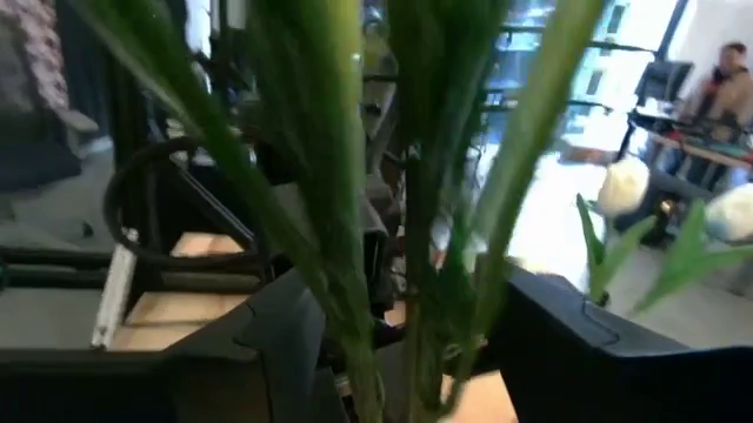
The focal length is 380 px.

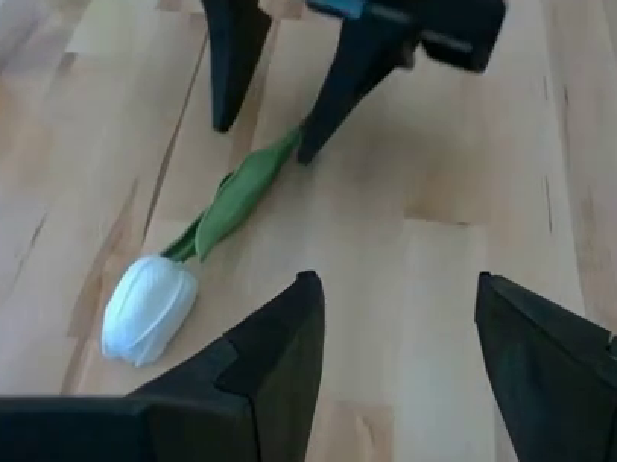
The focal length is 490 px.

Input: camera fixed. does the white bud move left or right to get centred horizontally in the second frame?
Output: right
